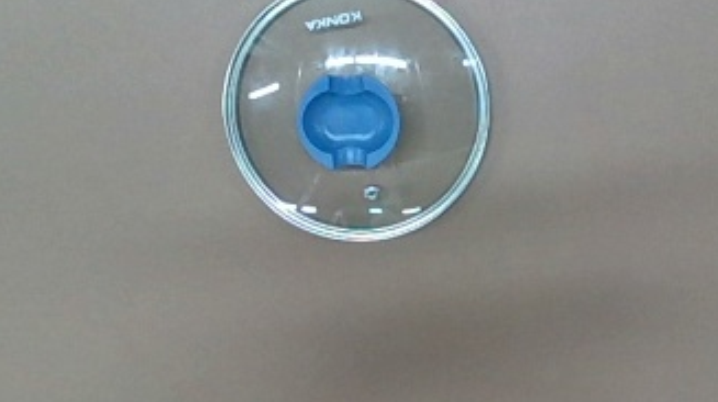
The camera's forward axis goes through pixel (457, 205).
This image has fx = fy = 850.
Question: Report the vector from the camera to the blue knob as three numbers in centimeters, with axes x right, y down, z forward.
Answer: (-6.3, -5.2, 50.6)

